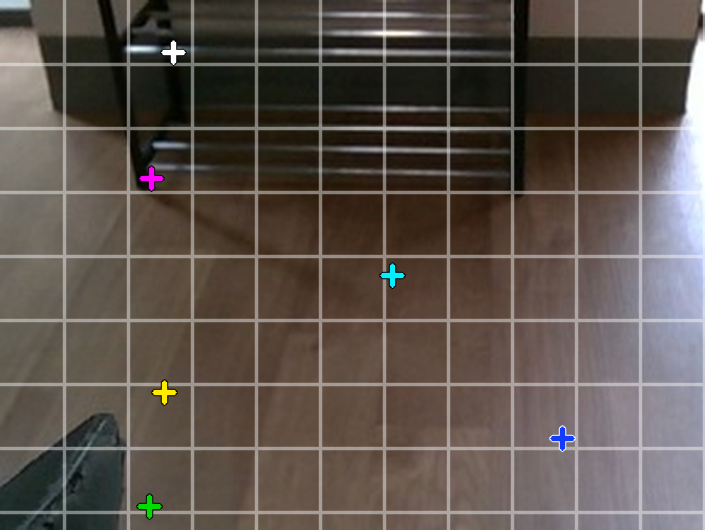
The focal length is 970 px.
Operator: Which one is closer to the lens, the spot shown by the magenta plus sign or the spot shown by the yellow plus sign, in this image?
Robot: spot shown by the yellow plus sign
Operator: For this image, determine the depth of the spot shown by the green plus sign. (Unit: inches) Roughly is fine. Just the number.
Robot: 32
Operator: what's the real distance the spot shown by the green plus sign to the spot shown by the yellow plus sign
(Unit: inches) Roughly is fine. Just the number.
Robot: 5
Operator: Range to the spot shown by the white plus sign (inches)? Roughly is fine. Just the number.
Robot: 51
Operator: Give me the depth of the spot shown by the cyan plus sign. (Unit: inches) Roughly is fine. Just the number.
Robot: 41
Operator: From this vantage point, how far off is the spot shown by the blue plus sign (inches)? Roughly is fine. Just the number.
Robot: 33
